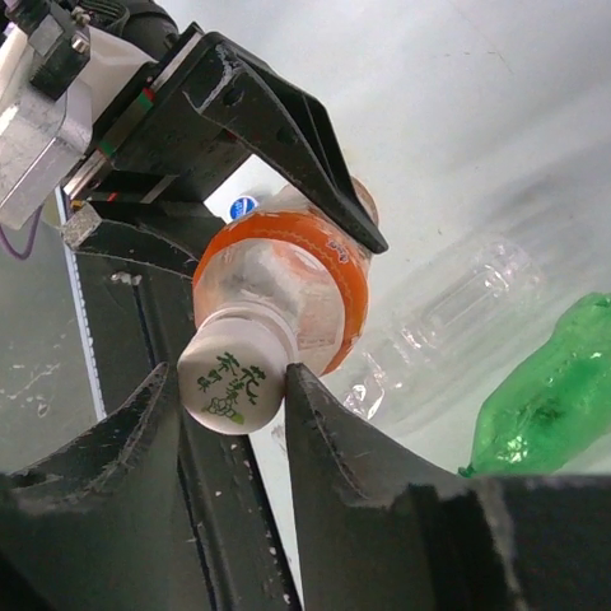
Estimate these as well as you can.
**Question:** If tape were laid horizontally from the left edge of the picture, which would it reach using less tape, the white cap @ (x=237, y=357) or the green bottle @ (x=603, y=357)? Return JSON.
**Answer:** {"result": "the white cap"}

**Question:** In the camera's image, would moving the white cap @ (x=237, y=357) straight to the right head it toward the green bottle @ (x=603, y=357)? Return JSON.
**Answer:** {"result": "yes"}

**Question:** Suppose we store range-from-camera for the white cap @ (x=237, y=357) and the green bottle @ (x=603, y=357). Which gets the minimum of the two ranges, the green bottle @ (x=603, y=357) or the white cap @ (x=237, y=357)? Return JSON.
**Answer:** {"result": "the white cap"}

